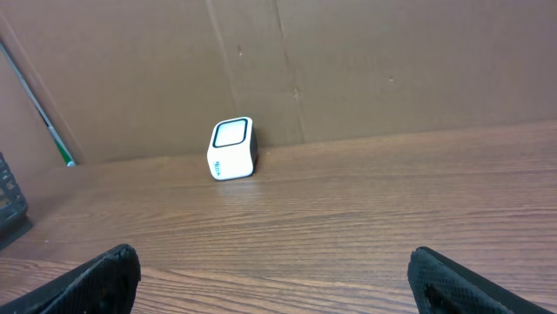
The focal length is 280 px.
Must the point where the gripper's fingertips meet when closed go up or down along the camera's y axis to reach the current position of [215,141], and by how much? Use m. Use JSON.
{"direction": "up", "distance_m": 0.064}

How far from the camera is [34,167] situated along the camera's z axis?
3.163ft

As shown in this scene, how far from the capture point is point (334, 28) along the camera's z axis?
0.526 metres

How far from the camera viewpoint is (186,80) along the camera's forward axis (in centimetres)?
67.5

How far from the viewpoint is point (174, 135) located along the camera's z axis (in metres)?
0.768

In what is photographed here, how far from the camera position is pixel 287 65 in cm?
58.6

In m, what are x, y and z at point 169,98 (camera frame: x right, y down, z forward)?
(-0.271, -0.146, 0.714)

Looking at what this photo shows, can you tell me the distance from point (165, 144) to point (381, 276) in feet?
2.204

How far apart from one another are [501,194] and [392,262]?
0.181m

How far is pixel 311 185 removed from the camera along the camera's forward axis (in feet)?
1.577

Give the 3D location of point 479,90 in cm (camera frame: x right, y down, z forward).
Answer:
(36.5, -11.8, 50.3)

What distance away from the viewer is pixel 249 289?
31.6 cm

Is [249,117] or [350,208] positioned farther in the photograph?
[249,117]

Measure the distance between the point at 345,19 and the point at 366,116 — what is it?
0.192m

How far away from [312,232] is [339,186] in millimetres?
111

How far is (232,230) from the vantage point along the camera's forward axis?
418 mm

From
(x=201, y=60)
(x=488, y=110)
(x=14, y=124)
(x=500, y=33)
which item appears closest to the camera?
(x=500, y=33)

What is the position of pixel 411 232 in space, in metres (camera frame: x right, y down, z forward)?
(0.161, 0.091, 0.335)

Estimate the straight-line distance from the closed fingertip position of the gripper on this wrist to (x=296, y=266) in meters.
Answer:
0.255

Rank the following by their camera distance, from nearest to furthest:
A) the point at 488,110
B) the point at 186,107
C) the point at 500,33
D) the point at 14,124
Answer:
1. the point at 500,33
2. the point at 488,110
3. the point at 186,107
4. the point at 14,124

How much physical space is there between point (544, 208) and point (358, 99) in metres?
0.338

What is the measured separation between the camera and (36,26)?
74.3 centimetres

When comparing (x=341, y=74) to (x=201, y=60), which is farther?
(x=201, y=60)

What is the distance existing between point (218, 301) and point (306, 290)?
98 mm

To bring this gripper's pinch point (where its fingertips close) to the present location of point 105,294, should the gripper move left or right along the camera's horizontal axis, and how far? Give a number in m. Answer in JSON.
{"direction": "left", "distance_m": 0.047}

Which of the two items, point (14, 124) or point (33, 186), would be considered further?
point (14, 124)

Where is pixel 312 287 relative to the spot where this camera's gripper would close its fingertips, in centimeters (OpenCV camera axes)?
(3.9, 10.5, 20.5)
